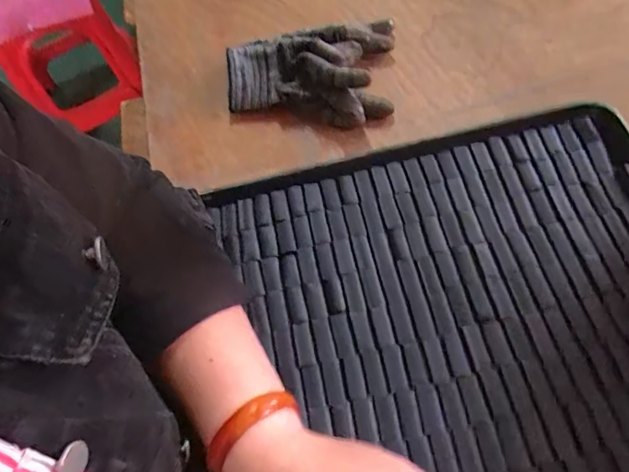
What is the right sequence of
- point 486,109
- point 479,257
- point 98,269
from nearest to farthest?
point 98,269 → point 479,257 → point 486,109

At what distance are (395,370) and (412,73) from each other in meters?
0.30

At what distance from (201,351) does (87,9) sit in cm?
123.4

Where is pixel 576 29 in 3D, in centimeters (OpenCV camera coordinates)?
(27.6, -21.7, 50.8)

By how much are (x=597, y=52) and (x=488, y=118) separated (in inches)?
5.10

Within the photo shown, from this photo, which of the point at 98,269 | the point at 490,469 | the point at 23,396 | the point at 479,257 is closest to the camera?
the point at 23,396

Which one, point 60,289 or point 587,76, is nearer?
point 60,289

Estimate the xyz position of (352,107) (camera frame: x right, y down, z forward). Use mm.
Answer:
(35, -121, 450)

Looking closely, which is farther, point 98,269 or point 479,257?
point 479,257

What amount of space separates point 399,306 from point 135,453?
0.20m

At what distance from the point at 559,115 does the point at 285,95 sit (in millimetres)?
251

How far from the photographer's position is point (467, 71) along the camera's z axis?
49.4 centimetres

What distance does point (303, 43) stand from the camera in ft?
1.53

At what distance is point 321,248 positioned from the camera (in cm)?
39.8

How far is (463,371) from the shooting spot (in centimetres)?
33.7

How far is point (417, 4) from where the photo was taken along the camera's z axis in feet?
1.79

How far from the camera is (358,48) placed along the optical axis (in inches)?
19.25

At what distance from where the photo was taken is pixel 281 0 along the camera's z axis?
0.56 m

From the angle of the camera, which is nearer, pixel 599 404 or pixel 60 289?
pixel 60 289

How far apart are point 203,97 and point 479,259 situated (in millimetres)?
327

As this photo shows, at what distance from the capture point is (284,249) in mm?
402

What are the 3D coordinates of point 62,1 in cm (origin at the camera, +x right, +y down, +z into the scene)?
(-63.9, -59.5, 121.9)

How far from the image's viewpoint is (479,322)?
0.35m
